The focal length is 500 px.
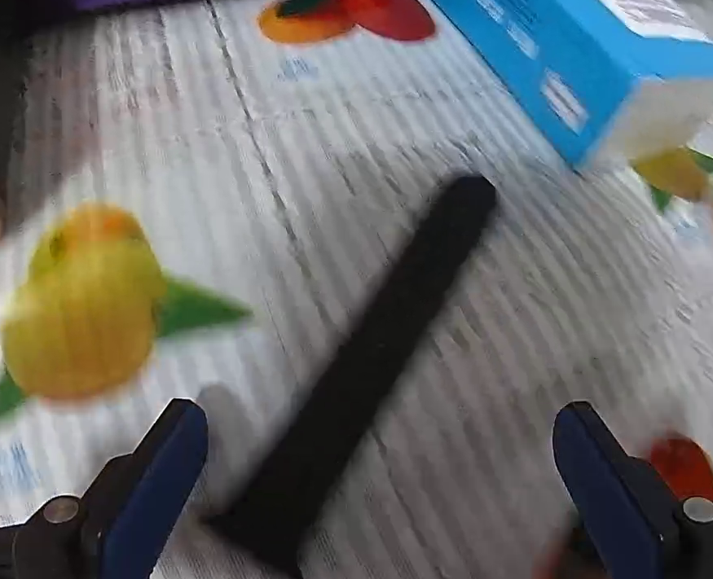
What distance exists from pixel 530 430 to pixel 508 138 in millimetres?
113

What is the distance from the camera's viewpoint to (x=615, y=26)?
14.0 cm

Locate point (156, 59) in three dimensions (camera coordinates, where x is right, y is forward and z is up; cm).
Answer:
(-8.4, 17.9, 9.3)

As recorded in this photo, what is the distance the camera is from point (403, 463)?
124 millimetres

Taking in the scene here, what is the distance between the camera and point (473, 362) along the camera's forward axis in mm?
139

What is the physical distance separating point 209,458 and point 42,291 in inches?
2.84

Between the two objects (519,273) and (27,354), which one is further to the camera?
(519,273)

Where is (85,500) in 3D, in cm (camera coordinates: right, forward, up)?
(-4.8, 7.3, -3.7)

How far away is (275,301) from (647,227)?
5.67 inches

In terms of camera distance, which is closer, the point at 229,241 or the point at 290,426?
the point at 290,426

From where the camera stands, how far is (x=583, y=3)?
0.144 m

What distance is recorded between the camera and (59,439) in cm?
11.2

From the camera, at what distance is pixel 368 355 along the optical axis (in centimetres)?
13.6

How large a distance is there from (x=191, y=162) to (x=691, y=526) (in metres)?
0.168

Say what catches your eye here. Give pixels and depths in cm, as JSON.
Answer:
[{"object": "black strap", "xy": [375, 367], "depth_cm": 13.5}]

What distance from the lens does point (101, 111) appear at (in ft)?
0.538

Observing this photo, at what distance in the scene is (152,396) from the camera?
0.122m
